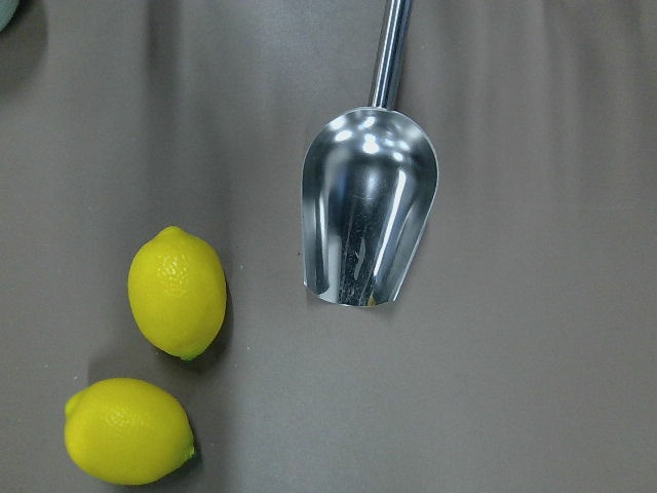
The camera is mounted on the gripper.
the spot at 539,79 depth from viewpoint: 15 inches
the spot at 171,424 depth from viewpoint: 13 inches
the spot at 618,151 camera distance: 15 inches
